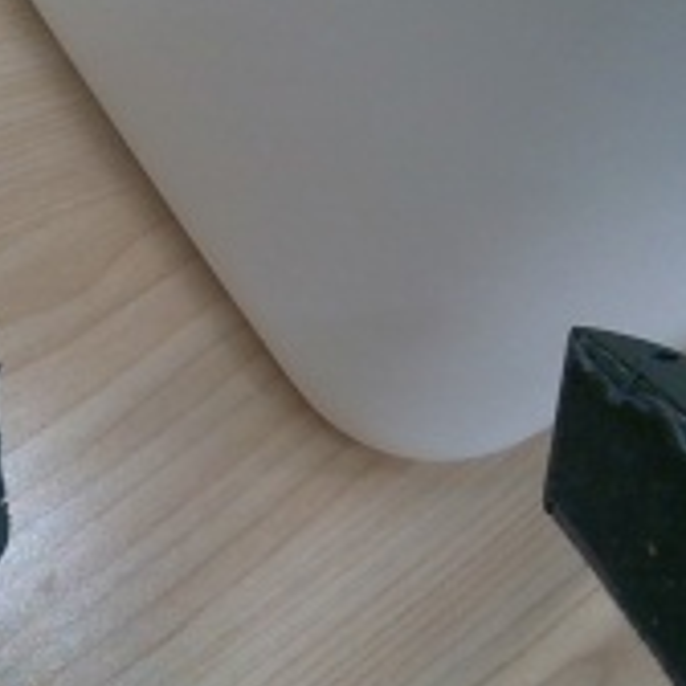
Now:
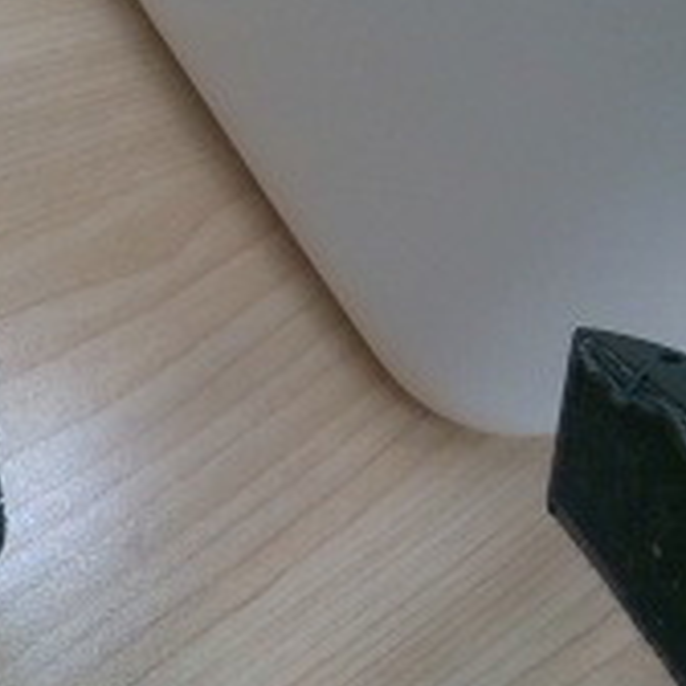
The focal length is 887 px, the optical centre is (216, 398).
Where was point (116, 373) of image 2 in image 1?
[28, 412]
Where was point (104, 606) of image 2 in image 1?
[12, 653]
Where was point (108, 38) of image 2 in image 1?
[24, 70]
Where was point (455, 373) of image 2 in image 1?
[369, 401]
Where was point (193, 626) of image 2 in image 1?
[106, 670]
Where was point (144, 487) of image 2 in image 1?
[56, 529]
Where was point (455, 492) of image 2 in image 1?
[380, 519]
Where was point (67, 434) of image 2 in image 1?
out of view
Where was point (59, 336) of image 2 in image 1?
out of view
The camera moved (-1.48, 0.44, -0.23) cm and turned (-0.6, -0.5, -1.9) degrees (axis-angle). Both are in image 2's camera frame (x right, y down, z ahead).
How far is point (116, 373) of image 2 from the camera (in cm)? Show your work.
In image 1: (28, 412)
Lens distortion: small
Without the rotation = (28, 412) rotated by (0.6, 0.5, 1.9) degrees = (36, 397)
Disparity in x = 36 - 116 = -80 px
Pixels from centre = 36 - 216 = -180 px
Depth = (focal length × move right - pixels from centre × move ahead) / disparity = (887 × (-1.48) - (-180) × (-0.23)) / (-80) = (-1312.76 - 41.4) / (-80) = -1354.16 / (-80) = 16.9 cm
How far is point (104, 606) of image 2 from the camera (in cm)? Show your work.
In image 1: (12, 653)
Lens distortion: small
Without the rotation = (12, 653) rotated by (0.6, 0.5, 1.9) degrees = (13, 636)
Disparity in x = 13 - 104 = -91 px
Pixels from centre = 13 - 216 = -203 px
Depth = (focal length × move right - pixels from centre × move ahead) / disparity = (887 × (-1.48) - (-203) × (-0.23)) / (-91) = (-1312.76 - 46.69) / (-91) = -1359.45 / (-91) = 14.9 cm
